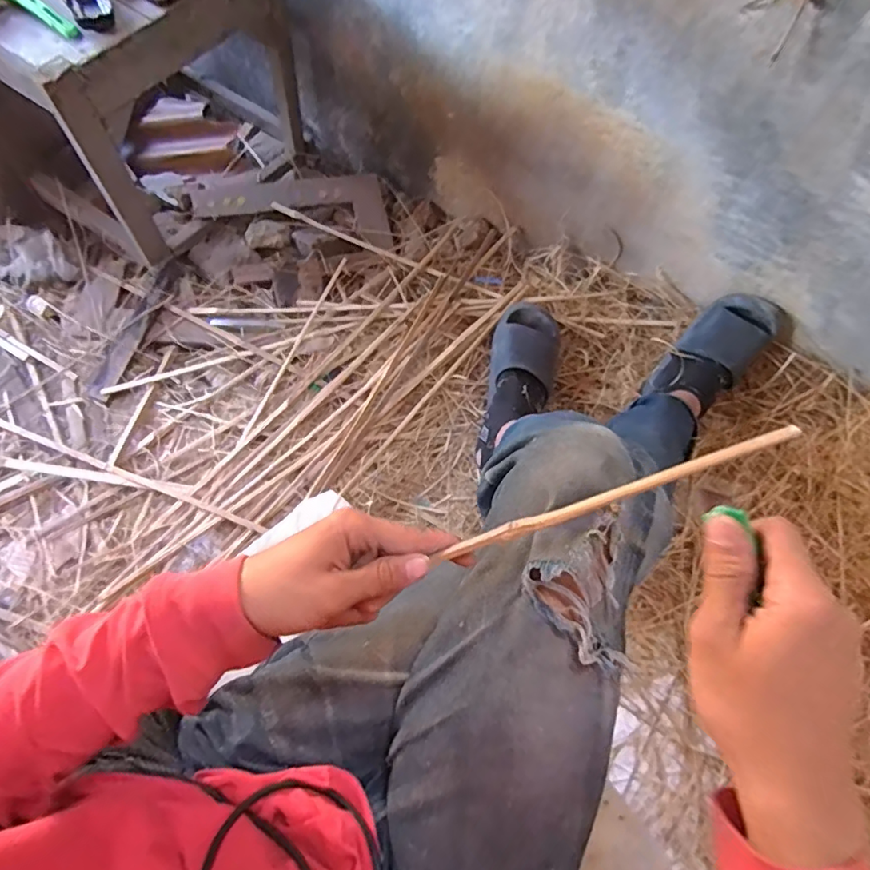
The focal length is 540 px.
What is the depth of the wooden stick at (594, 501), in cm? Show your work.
Endpoints: (430, 559), (801, 429)
Physical span ~ 24.3 cm
Apparent span = sqrt((801 - 430)**2 + (559 - 429)**2) = 393 px
Depth = focal length * physical span / apparent span = 540 * 24.3 / 393 = 33.4 cm
